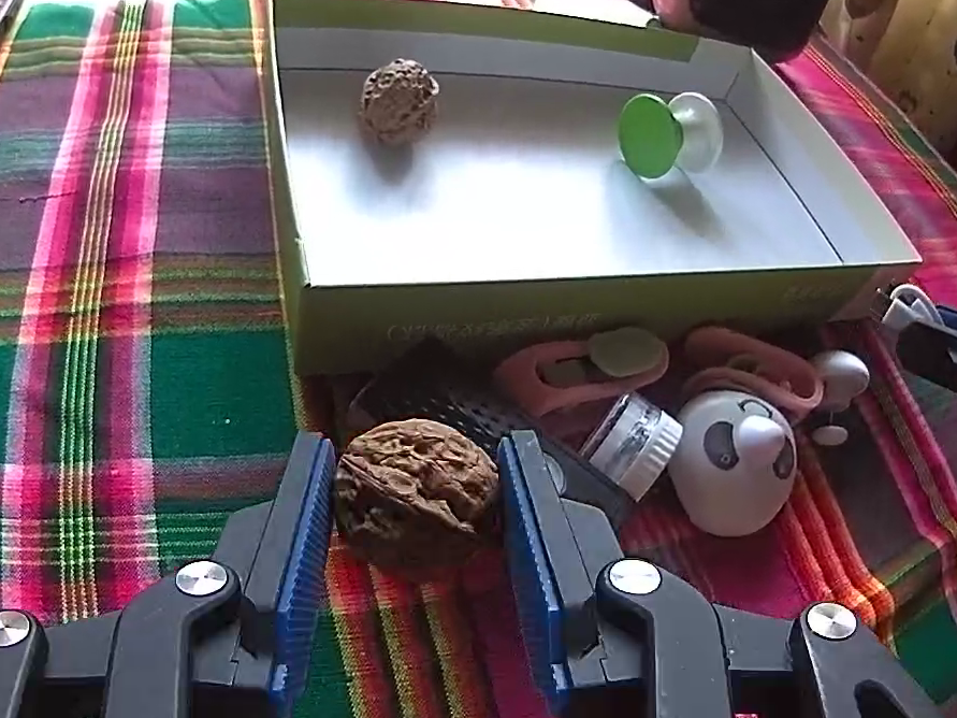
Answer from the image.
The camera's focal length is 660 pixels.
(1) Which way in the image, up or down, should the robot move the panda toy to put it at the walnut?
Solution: up
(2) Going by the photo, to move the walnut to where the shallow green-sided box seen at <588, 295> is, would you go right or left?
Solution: right
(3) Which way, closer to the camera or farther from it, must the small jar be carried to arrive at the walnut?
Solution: farther
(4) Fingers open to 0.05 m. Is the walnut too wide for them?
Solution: no
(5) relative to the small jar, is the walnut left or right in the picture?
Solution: left
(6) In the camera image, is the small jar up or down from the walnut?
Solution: down
